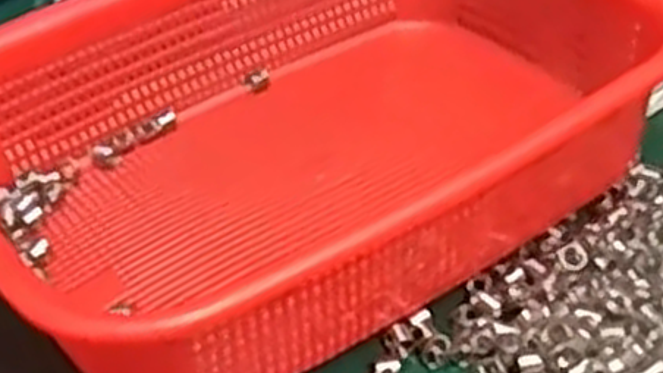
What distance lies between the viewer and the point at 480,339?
418 mm

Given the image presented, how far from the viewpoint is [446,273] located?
0.429m

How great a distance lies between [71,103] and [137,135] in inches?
1.38

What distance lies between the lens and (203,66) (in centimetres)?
54.5

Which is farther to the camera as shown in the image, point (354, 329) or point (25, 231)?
point (25, 231)

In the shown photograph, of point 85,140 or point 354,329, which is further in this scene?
point 85,140

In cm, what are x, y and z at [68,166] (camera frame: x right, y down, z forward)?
(-11.6, -0.9, 51.3)

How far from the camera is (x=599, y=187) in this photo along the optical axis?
0.472m

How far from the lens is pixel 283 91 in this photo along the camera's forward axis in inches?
22.03

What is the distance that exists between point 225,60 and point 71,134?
0.270 ft

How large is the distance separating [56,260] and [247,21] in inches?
5.97

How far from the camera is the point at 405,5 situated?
577mm

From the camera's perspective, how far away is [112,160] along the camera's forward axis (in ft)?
1.723

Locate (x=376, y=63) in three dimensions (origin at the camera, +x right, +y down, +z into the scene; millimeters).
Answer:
(23, -62, 571)

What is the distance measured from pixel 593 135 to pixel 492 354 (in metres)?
0.109

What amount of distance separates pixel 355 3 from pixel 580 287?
218mm

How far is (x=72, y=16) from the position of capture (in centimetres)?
50.2

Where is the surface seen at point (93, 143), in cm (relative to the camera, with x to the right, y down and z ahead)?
(-10.7, -2.0, 52.2)

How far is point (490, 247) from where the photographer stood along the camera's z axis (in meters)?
0.442

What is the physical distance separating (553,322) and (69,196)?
0.731ft
